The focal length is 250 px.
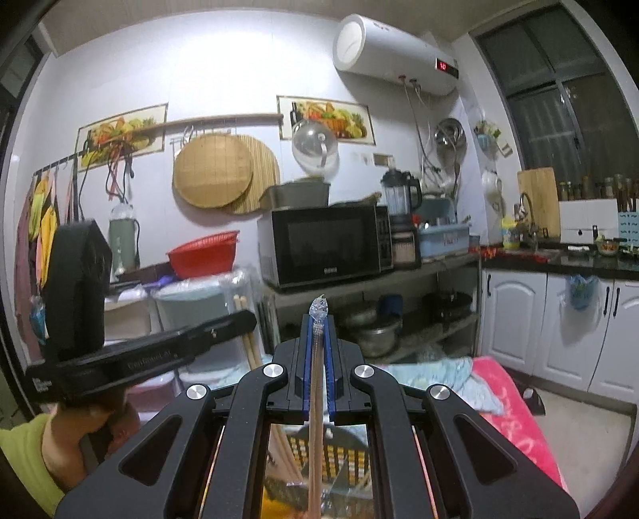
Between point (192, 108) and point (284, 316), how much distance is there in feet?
3.844

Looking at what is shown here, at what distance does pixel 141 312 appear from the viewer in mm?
683

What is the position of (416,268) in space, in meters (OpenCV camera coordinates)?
(0.431, 0.027, 1.004)

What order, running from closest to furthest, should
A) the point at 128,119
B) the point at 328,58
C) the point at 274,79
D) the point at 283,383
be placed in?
the point at 283,383, the point at 128,119, the point at 274,79, the point at 328,58

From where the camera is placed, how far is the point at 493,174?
129.9cm

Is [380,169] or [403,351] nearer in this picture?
[403,351]

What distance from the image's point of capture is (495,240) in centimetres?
139.5

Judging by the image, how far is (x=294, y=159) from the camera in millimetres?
1163

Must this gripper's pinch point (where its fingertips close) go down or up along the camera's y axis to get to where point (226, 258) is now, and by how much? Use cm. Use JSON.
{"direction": "up", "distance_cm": 4.9}

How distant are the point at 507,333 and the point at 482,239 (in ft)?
2.157

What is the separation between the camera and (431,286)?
4.925 ft

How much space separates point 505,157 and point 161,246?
224.8cm

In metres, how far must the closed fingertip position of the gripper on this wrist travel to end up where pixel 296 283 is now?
0.692

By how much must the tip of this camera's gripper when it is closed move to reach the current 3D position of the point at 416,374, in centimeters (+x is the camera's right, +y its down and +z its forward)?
(26.5, 26.3, 44.0)

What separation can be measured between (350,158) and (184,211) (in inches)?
35.67

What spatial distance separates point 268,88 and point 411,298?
1506 millimetres

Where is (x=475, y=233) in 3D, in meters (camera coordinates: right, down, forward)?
(1.091, -0.198, 1.427)

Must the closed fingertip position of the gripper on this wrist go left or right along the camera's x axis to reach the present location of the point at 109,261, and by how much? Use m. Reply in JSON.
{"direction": "left", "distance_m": 0.183}

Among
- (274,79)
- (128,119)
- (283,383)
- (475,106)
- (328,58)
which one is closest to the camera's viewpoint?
(283,383)

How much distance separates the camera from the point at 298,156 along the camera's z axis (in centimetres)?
116.6

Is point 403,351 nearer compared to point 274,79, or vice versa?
point 403,351

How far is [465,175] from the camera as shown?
4.687 feet

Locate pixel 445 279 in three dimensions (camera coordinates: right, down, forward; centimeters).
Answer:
(84.0, 11.5, 145.7)

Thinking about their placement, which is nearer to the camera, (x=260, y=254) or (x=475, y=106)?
(x=260, y=254)

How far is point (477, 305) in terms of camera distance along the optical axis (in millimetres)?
1205

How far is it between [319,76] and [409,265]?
121.7 cm

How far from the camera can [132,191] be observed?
2.890 feet
